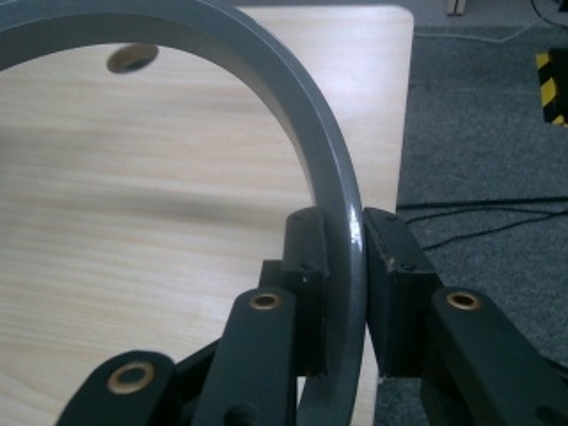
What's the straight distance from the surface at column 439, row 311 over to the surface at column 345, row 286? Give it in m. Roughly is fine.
0.03
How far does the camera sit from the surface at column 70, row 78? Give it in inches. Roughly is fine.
14
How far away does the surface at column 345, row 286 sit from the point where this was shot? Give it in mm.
90
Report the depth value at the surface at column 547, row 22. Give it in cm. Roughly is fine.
130
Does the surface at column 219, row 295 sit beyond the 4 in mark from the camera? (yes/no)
yes
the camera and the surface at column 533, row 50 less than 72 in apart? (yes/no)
yes
